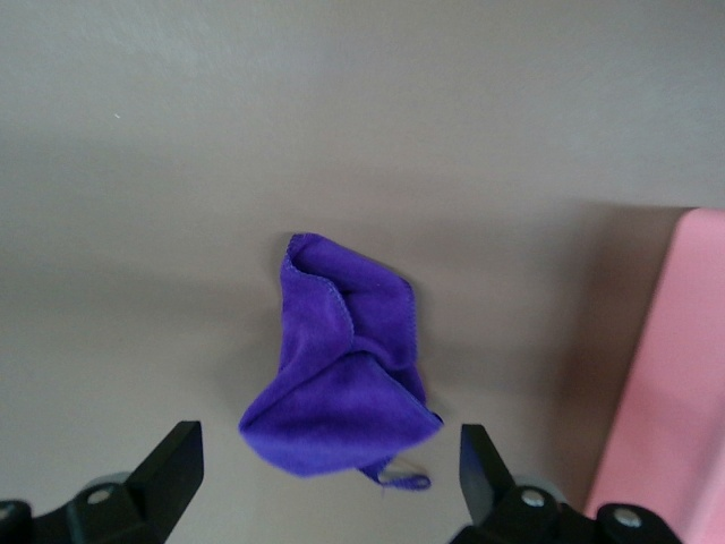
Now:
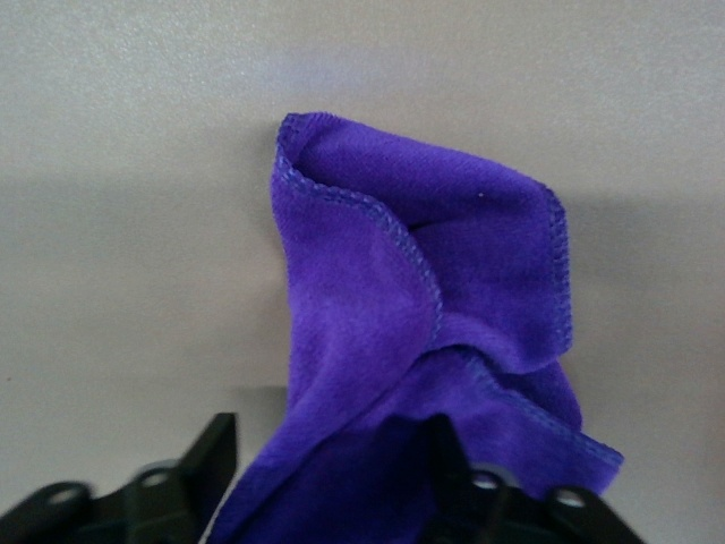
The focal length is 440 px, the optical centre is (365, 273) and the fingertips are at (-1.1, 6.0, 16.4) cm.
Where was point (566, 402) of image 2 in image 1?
[416, 388]
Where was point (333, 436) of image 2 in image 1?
[299, 386]
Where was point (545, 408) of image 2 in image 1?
[406, 388]
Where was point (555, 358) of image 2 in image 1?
[410, 364]
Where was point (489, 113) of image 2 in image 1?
[392, 241]
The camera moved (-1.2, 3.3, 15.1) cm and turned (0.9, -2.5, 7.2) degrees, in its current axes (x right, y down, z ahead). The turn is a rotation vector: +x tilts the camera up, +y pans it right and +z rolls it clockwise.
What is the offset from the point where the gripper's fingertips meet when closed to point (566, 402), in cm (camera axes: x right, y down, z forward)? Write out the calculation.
Same point in image 1: (416, 388)
Lens distortion: small
Without the rotation = (416, 388) rotated by (-0.9, 2.5, -7.2) degrees = (450, 388)
Shift in x = 450 − 566 = -116 px
Pixels from centre = 450 − 365 = 85 px
Depth = (focal length × move right − pixels from centre × move ahead) / shift = (440 × (-1.2) − 85 × 15.1) / (-116) = (-528 − 1283.5) / (-116) = -1811.5 / (-116) = 15.6 cm
Right of the camera = (x − centre x) × depth / focal length = (566 − 365) × 15.6 / 440 = 7.1 cm
Down from the camera = (y − centre y) × depth / focal length = (402 − 273) × 15.6 / 440 = 4.6 cm
Offset = (right, down, depth) − fingertips = (7.1, 4.6, 15.6) − (-1.1, 6.0, 16.4) = (8.2, -1.4, -0.8) cm
Is that point where the fingertips would close? no
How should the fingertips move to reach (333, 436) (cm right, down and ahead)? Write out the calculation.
Same point in image 1: (299, 386)
Lens distortion: small
Without the rotation = (299, 386) rotated by (-0.9, 2.5, -7.2) degrees = (333, 399)
Shift in y = 399 − 436 = -37 px
Pixels from centre = 399 − 273 = 126 px
Depth = (focal length × move down − pixels from centre × move ahead) / shift = (440 × 3.3 − 126 × 15.1) / (-37) = (1452 − 1902.6) / (-37) = -450.6 / (-37) = 12.2 cm
Right of the camera = (x − centre x) × depth / focal length = (333 − 365) × 12.2 / 440 = -0.9 cm
Down from the camera = (y − centre y) × depth / focal length = (436 − 273) × 12.2 / 440 = 4.5 cm
Offset = (right, down, depth) − fingertips = (-0.9, 4.5, 12.2) − (-1.1, 6.0, 16.4) = (0.2, -1.5, -4.2) cm
Is that point where the fingertips would close? no
